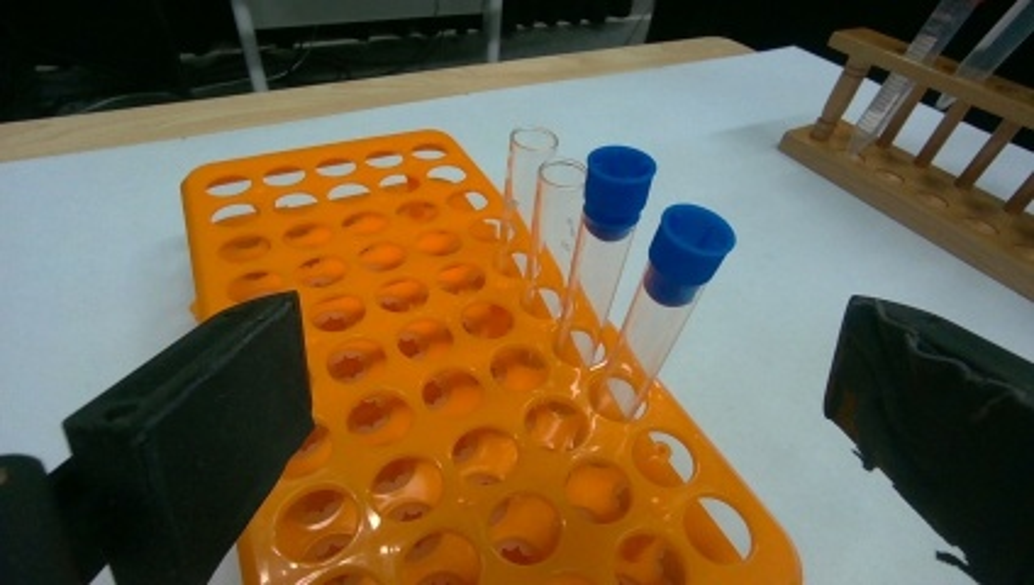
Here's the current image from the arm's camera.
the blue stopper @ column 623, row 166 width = 1.4 cm
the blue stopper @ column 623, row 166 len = 2.3 cm
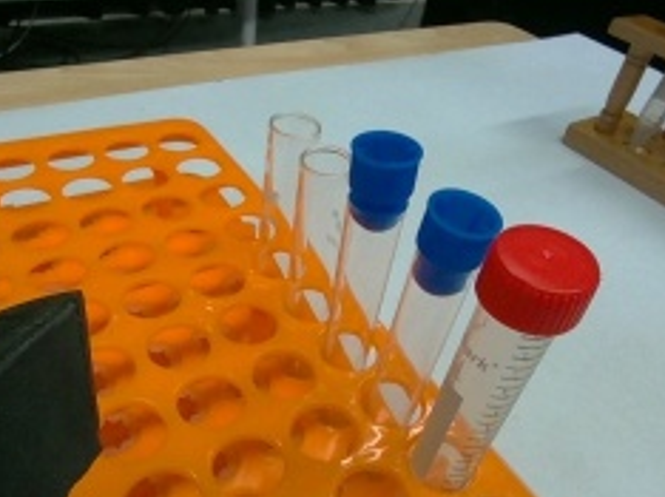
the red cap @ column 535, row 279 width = 1.9 cm
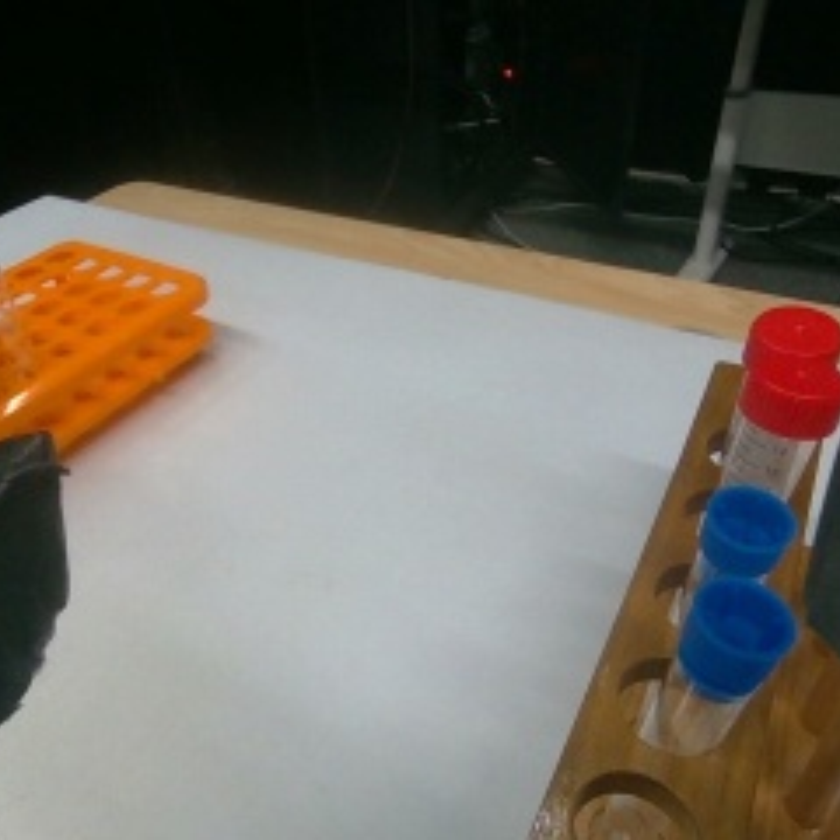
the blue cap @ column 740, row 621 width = 2.0 cm
